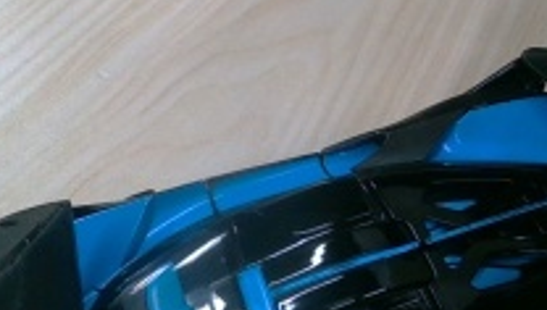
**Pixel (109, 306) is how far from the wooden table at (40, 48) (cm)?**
About 10.3 centimeters

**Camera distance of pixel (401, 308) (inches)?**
About 3.5 inches

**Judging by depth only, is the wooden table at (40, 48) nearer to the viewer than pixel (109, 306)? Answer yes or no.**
No

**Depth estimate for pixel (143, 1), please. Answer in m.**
About 0.180 meters

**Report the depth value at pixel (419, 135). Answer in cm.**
About 11.7 centimeters

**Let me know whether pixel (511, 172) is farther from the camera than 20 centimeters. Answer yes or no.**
No

